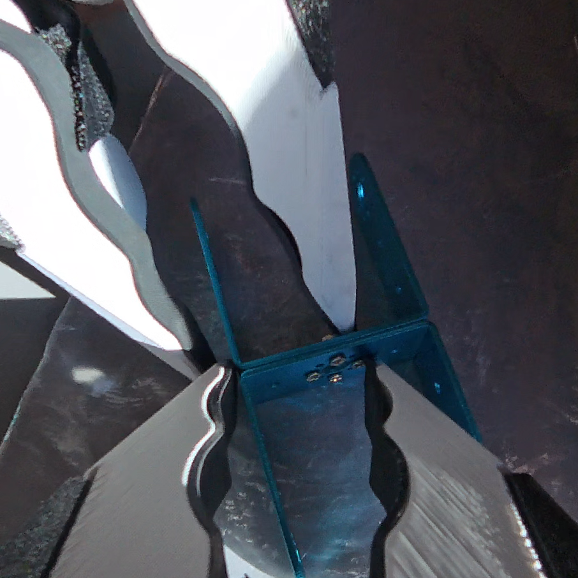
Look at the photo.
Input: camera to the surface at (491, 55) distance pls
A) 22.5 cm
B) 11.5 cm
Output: A
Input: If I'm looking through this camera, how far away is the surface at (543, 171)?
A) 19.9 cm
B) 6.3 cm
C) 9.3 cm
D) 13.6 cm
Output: A
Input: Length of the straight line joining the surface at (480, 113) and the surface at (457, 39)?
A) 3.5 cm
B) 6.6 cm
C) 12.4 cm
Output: A
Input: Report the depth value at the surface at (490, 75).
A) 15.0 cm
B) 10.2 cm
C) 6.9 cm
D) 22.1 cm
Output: D
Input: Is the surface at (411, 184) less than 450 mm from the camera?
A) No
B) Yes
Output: B
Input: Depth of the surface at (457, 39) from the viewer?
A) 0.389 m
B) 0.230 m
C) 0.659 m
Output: B
